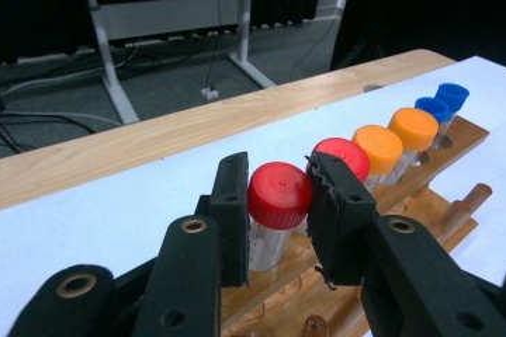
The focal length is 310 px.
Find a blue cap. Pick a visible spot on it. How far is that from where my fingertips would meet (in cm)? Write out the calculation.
Where the fingertips would meet: pixel (275, 189), depth: about 11.4 cm
Blue cap: pixel (451, 93), depth: about 17.9 cm
Forward = object depth - fingertip depth = 17.9 - 11.4 = 6.5 cm
Right of the fingertips: about 10.9 cm
Down from the fingertips: about -5.2 cm
Total distance = sqrt(forward^2 + right^2 + down^2) = sqrt(6.5^2 + 10.9^2 + (-5.2)^2) = 13.7 cm
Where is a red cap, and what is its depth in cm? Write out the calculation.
Location: (280, 188)
Edge pixels: (277, 229), (282, 163)
Apparent size = sqrt((282 - 277)^2 + (229 - 163)^2) = 66 px
True size: about 2.2 cm
Distance = focal length * true size / apparent size = 310 * 2.2 / 66 = 10.3 cm
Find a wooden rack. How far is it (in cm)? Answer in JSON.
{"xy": [273, 312], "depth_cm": 18.2}
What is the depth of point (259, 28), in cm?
235.4
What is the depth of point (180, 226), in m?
0.069
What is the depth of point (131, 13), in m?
1.429
